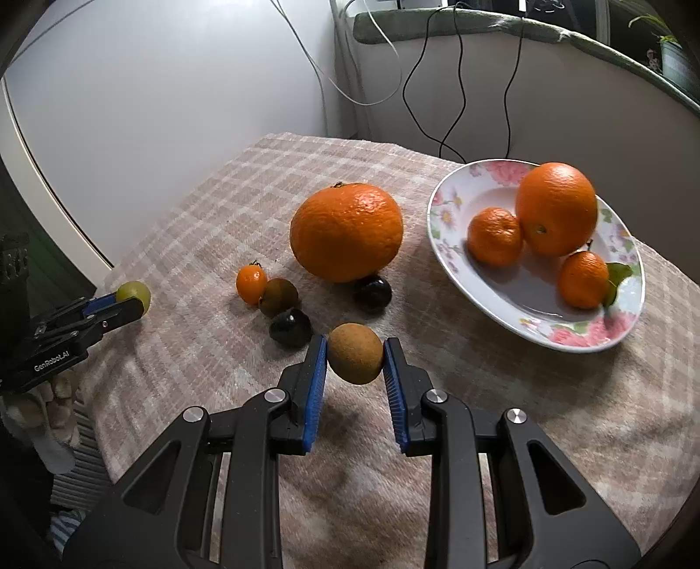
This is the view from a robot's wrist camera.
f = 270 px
Quick one: the surface at (406, 201) or the surface at (538, 386), which is farther out from the camera?
A: the surface at (538, 386)
B: the surface at (406, 201)
Answer:
B
Checking: how far is the surface at (446, 409) from my camera right now?
A: 13.7 cm
B: 3.8 cm
C: 7.2 cm
Answer:
C
Give an estimate of the distance between the surface at (494, 201) and the surface at (406, 201).
A: 7.9 cm
B: 11.5 cm
Answer:
A
When you look at this picture and think about how far things are from the camera, which would you say is nearer, the surface at (559, 168) or the surface at (494, 201)?
A: the surface at (559, 168)
B: the surface at (494, 201)
Answer:
A
From where this photo was taken, how far away is the surface at (503, 335)?
A: 14.4 cm
B: 46.7 cm
C: 26.0 cm
Answer:
A
Estimate depth: the surface at (295, 61).
A: 40.0 cm
B: 59.2 cm
Answer:
A
